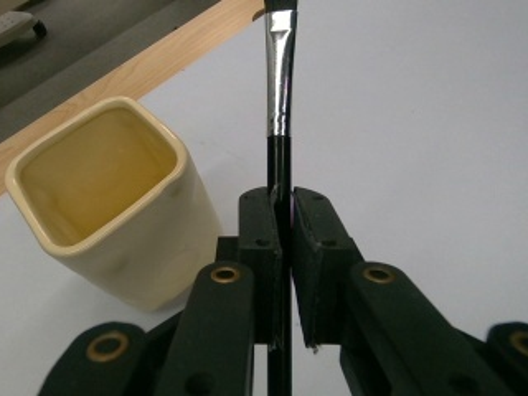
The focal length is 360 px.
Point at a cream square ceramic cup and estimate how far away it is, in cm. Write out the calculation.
Location: (106, 190)
Edge pixels: (65, 124), (178, 293)
Size in pixels = √((178 − 65)² + (293 − 124)²) = 203 px
Actual size ≈ 12.7 cm
Distance from the camera = focal length × actual size / size in pixels = 360 × 12.7 / 203 = 22.5 cm
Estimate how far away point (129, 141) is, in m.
0.230
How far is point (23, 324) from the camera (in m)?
0.262
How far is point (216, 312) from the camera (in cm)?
6.1
